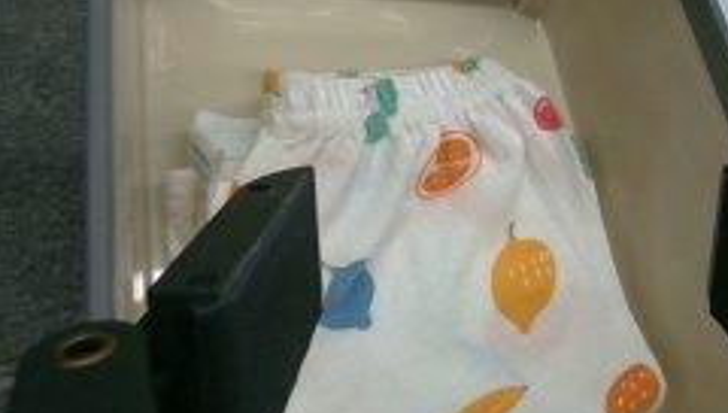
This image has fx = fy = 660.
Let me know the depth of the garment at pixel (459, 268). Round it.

0.23 metres.

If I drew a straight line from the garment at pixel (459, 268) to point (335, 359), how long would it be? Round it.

0.05 metres.

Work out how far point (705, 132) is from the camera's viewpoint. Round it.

0.22 metres.

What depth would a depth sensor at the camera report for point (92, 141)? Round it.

0.14 metres.

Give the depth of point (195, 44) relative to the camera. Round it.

0.25 metres.

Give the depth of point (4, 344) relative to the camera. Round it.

0.81 metres.

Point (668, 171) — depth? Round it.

0.23 metres.

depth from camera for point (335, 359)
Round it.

0.21 metres.

